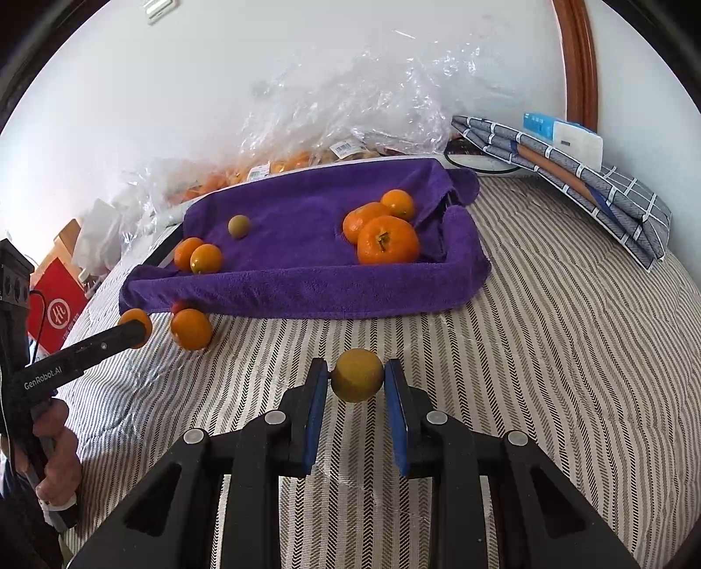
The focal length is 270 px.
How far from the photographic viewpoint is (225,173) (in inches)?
17.96

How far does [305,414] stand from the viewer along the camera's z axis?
0.081 meters

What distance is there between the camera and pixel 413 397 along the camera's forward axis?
9.2 centimetres

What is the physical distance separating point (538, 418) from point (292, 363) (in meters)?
0.144

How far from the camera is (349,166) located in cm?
30.3

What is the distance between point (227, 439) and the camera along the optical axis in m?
0.069

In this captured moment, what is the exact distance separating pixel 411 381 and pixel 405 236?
88 mm

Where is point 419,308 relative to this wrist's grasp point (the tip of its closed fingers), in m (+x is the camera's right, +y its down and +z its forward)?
(0.038, -0.030, 0.031)

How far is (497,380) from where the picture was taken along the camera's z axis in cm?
12.6

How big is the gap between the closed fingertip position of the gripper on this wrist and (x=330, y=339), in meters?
0.044

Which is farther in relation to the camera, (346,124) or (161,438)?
(346,124)

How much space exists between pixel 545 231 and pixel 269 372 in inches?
10.41

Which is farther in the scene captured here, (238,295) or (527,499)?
(238,295)

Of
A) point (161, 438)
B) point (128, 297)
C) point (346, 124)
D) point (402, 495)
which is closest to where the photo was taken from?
point (402, 495)

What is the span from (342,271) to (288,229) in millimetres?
145

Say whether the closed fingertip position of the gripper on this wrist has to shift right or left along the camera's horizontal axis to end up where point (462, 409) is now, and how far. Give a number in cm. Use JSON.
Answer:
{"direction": "right", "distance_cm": 5.3}

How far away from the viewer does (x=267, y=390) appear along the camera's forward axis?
0.490ft

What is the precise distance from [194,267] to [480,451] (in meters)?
0.262

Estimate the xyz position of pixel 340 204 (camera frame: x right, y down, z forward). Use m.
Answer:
(-0.015, -0.102, 0.283)

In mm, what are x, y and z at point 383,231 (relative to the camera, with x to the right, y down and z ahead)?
(18, -42, 166)

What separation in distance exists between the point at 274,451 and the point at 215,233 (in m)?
0.325

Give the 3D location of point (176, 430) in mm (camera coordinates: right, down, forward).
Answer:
(-116, 86, 133)

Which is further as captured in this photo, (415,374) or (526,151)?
(526,151)

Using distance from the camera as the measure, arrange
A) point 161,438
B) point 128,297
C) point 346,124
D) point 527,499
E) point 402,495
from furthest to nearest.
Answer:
point 346,124, point 128,297, point 161,438, point 402,495, point 527,499

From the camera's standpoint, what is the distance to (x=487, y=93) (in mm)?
276

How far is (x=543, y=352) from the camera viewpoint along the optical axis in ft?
0.424

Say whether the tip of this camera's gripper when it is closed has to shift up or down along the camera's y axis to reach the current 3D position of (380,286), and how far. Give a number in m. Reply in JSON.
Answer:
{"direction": "up", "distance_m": 0.043}
